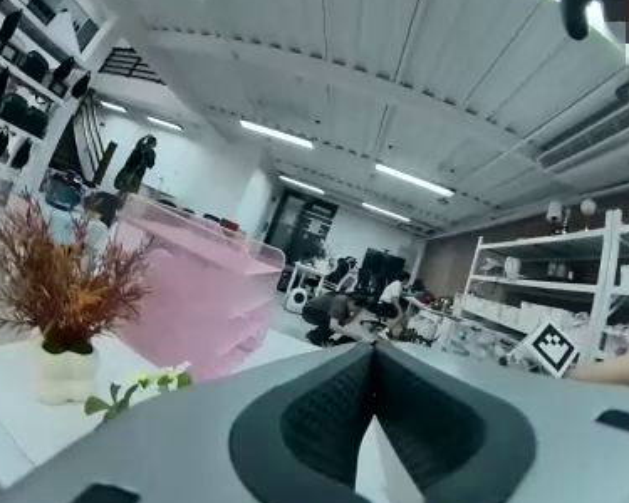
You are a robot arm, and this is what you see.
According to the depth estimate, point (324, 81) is 2.18 m from the camera.
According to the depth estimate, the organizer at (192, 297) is 0.47 m from the camera.
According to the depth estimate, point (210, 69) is 3.03 m from the camera.
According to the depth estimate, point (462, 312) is 2.99 m from the camera.
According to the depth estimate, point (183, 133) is 4.93 m from the camera.
